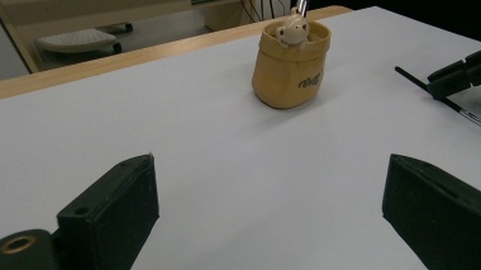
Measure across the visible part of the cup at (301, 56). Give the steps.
True size ≈ 7.4 cm
Opposite edges: (259, 47), (324, 62)
Size in pixels = √((324 - 259)² + (62 - 47)²) = 67 px
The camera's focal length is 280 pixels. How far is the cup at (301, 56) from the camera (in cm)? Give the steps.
Depth = focal length · true size / size in pixels = 280 · 7.4 / 67 = 30.9 cm
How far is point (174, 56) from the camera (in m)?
0.418
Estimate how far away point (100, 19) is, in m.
1.266
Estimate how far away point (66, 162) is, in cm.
25.6
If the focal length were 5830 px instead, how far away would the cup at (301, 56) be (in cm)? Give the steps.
Depth = focal length · true size / size in pixels = 5830 · 7.4 / 67 = 643.9 cm
